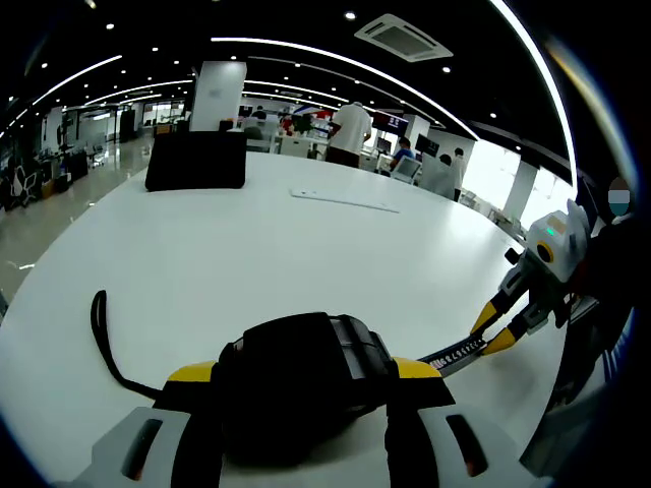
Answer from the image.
(1) farther from camera: pixel (492, 216) than pixel (405, 347)?
Solution: yes
(2) Based on this photo, what's the distance between pixel (322, 94) and pixel (492, 216) (m)? A rough figure will do.
Solution: 5.8
(3) How much distance separates the camera from pixel (346, 138) (m)? A rough figure will do.
Solution: 2.5
(4) Tell me: pixel (322, 94) or pixel (326, 305), which is nearer the camera?
Solution: pixel (326, 305)
